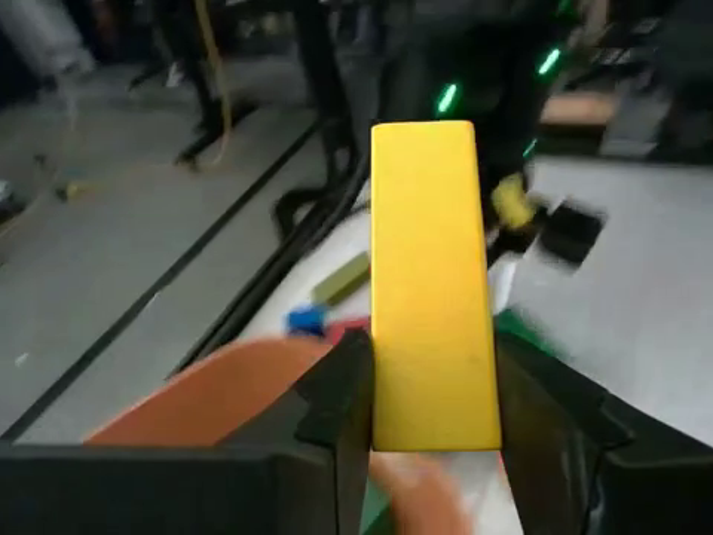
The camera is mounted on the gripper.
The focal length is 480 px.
pixel x=266, y=150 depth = 2.738 meters
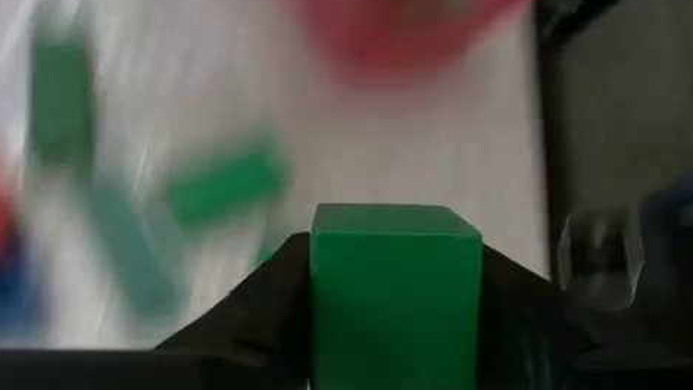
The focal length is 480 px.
pixel x=296, y=53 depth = 0.272 meters
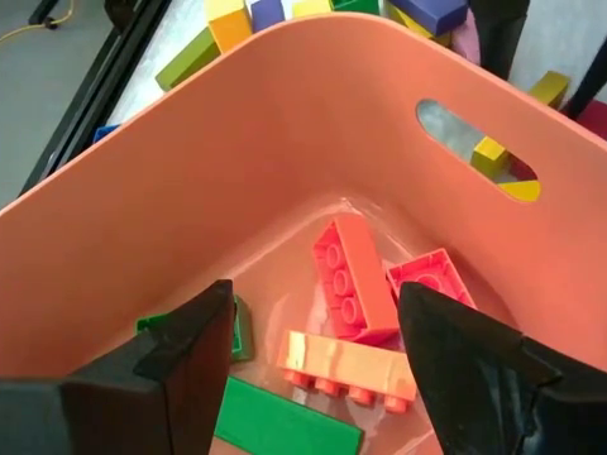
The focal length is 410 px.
pixel x=39, y=58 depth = 1.979 meters
